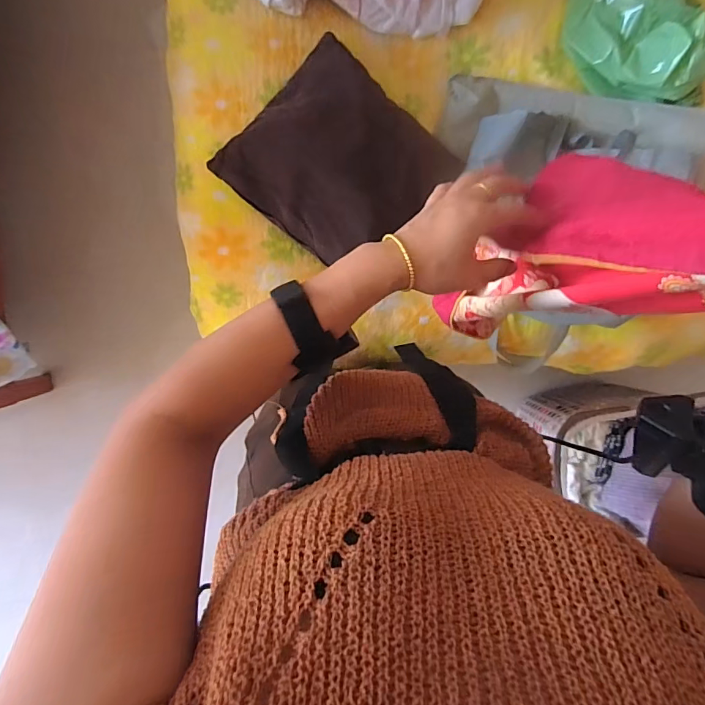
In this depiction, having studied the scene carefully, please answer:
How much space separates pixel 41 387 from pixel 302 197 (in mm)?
953

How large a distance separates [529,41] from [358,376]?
2.927 feet

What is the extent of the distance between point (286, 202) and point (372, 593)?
2.465 ft

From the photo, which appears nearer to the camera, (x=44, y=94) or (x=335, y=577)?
(x=335, y=577)

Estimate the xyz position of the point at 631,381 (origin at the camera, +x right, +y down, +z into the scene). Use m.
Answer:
(0.779, 0.081, 1.222)

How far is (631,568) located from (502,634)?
0.07 metres

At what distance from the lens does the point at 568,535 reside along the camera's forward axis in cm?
20.6

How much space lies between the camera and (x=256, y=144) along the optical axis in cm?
78.0

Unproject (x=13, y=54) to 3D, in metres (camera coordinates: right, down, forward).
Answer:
(-0.856, -0.751, 1.105)

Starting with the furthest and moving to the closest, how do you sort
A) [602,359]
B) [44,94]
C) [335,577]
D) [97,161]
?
[97,161] → [44,94] → [602,359] → [335,577]

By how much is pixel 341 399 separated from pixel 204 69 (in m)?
0.77

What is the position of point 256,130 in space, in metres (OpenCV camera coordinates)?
(-0.171, -0.394, 0.778)

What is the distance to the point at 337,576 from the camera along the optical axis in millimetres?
183

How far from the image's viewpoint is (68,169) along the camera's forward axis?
4.225 feet

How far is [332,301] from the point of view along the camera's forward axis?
307 mm

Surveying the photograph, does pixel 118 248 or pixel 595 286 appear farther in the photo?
pixel 118 248

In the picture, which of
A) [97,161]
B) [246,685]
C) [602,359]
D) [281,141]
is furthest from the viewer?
[97,161]

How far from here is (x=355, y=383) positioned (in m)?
0.40

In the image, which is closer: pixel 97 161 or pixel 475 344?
pixel 475 344

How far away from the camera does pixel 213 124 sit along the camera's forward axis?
83.1cm

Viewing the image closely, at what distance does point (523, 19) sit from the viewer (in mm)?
875

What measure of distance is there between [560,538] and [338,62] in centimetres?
90.8

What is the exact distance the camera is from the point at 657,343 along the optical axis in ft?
3.00
